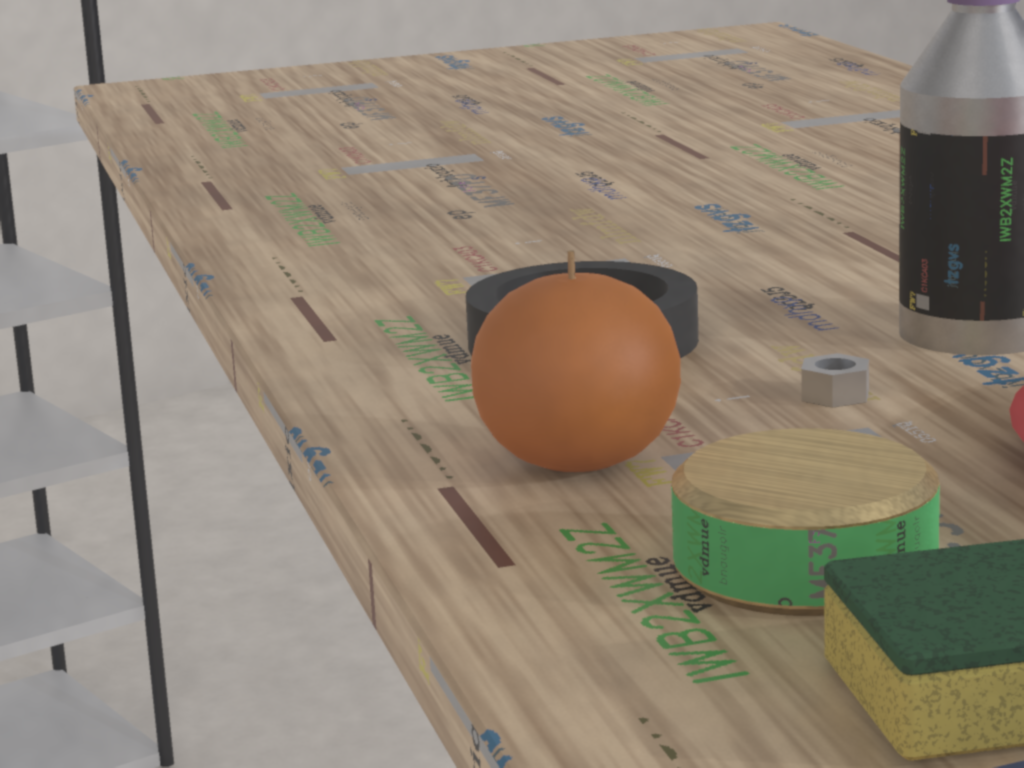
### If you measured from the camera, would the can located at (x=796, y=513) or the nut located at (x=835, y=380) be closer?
The nearer one is the can.

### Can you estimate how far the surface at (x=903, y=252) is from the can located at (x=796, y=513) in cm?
About 30.3 centimeters apart.

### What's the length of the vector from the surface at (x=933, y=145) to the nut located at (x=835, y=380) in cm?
I'd say 11.6 centimeters.

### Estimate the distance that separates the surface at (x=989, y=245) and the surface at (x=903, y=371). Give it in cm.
Approximately 6.3 centimeters.

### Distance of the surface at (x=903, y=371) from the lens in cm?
About 92.6 centimeters from the camera.

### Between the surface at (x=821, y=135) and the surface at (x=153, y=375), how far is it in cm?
Roughly 233.7 centimeters in a straight line.

